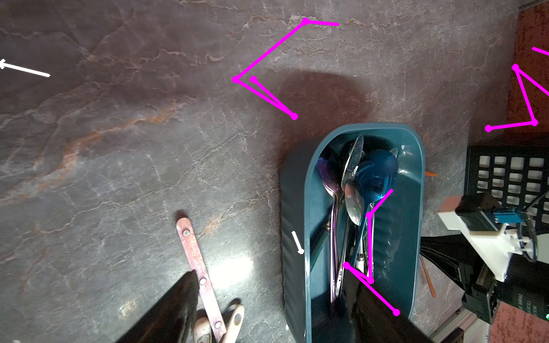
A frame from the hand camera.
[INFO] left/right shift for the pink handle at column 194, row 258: 2.7 inches left.
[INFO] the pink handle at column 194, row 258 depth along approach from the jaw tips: 2.2 inches.
